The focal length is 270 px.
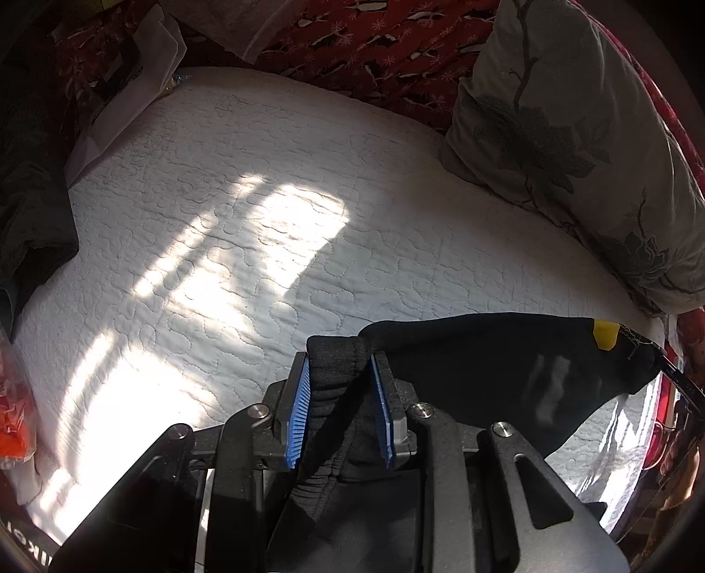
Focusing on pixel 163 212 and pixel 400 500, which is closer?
pixel 400 500

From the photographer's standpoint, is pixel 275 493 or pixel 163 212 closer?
pixel 275 493

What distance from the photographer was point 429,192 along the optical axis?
0.853ft

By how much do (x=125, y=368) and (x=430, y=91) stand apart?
46.3 centimetres

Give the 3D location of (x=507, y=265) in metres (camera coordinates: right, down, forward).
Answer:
(0.175, -0.025, 0.244)

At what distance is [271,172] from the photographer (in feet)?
0.79

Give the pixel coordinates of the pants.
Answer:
(484, 374)

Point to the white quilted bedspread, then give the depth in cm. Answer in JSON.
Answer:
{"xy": [273, 247], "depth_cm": 21.5}

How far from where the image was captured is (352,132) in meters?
0.28

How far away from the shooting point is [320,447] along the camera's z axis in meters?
0.13

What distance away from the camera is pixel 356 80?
30.4cm

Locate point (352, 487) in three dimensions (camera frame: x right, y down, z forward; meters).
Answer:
(0.008, 0.122, 0.134)

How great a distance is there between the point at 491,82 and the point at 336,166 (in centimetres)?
19.0

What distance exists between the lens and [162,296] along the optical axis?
0.19 metres

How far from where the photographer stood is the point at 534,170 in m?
0.24

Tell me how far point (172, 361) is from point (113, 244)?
146mm

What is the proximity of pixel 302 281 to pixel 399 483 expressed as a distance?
16.3 centimetres

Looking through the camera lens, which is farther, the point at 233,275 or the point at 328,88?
the point at 328,88

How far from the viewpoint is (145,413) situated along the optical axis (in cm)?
15.6

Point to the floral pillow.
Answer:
(573, 146)
